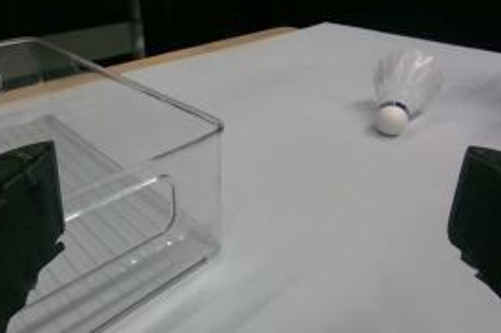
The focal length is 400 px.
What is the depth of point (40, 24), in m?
1.718
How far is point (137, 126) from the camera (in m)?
0.250
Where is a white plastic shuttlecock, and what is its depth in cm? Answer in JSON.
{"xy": [407, 71], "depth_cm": 35.1}
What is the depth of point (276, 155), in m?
0.312
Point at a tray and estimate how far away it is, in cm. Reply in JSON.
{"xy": [137, 139], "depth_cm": 25.7}
